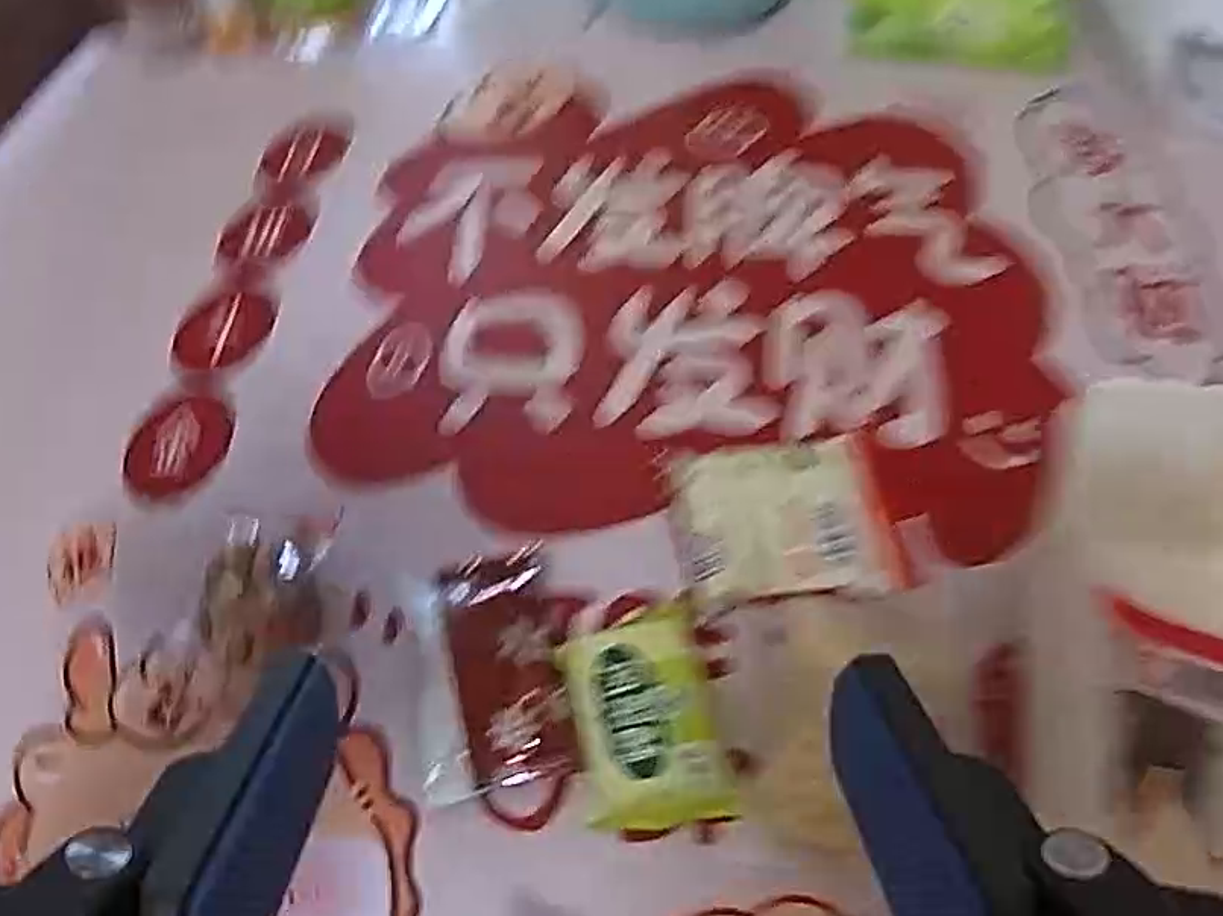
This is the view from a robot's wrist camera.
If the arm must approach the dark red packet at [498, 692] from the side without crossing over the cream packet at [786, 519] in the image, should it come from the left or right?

Left.

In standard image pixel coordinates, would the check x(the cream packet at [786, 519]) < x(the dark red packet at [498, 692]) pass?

No.

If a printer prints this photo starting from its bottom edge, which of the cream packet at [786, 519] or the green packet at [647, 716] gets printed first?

The green packet.

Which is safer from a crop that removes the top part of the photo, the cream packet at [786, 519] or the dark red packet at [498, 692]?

The dark red packet.

